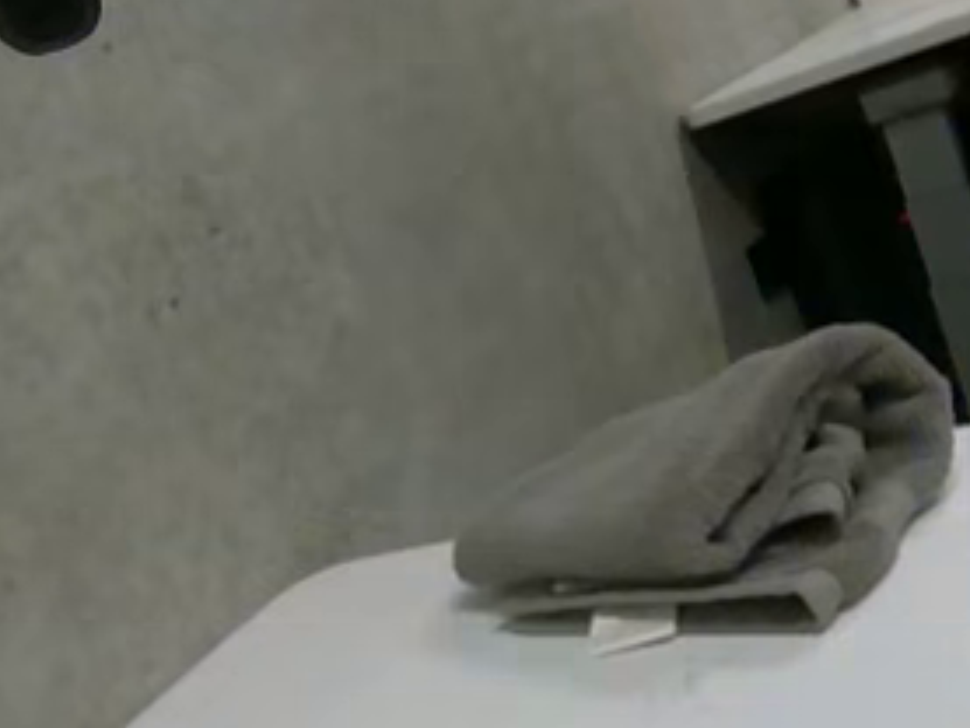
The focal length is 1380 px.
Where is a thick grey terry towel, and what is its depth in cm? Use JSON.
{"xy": [758, 498], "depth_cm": 61.9}
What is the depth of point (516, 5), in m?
1.47
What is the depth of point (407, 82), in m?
1.25
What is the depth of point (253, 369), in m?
0.98
